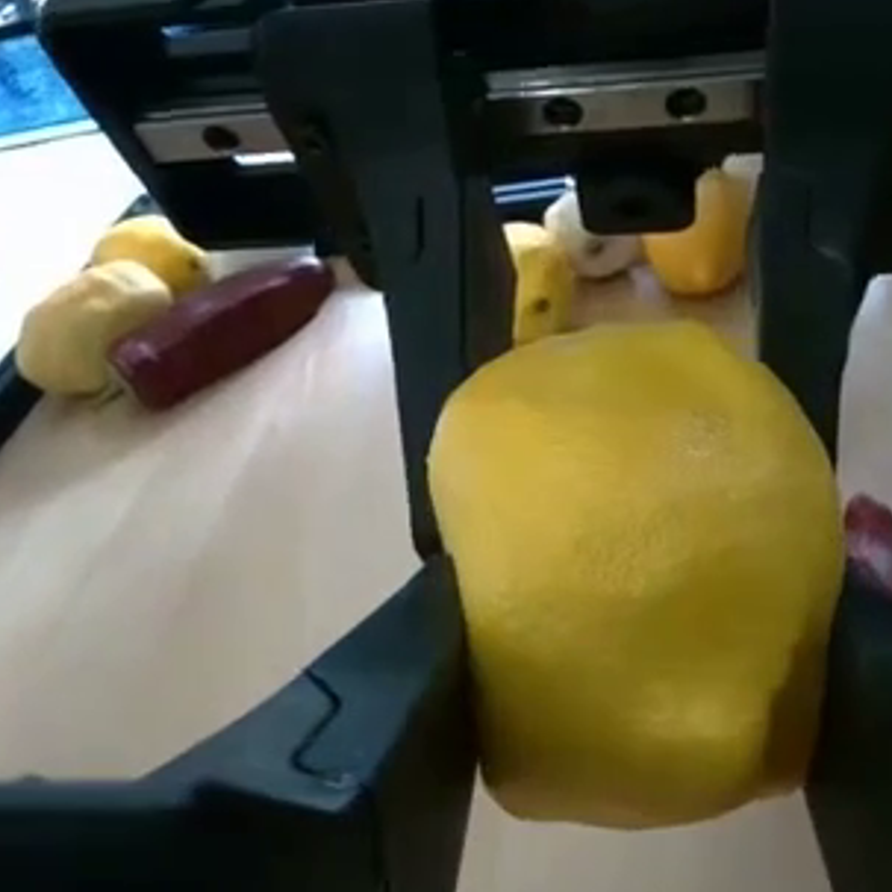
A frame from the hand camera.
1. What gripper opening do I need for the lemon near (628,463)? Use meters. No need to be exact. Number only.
0.04
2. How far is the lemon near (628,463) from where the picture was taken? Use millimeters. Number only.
87
